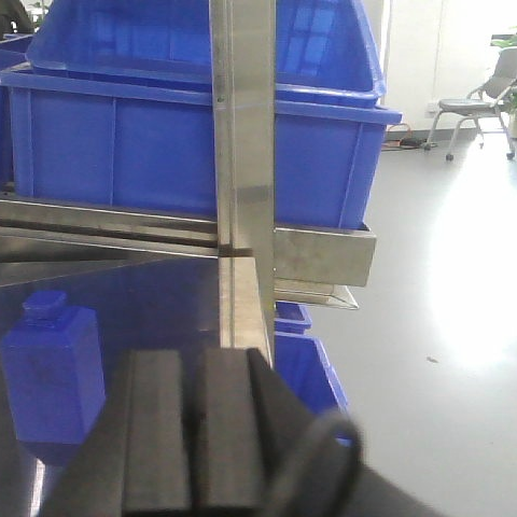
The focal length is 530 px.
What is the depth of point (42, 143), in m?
0.648
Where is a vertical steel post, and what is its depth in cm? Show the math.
Position in the image: (239, 163)
Edges: (217, 181), (274, 181)
Size in the image = 274 − 217 = 57 px
Real size ≈ 6.1 cm
Depth = focal length × real size / size in the image = 530 × 6.1 / 57 = 56.7 cm
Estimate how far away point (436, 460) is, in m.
1.348
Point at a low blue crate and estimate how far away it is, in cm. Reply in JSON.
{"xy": [305, 365], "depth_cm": 115.3}
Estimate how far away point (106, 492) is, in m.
0.073
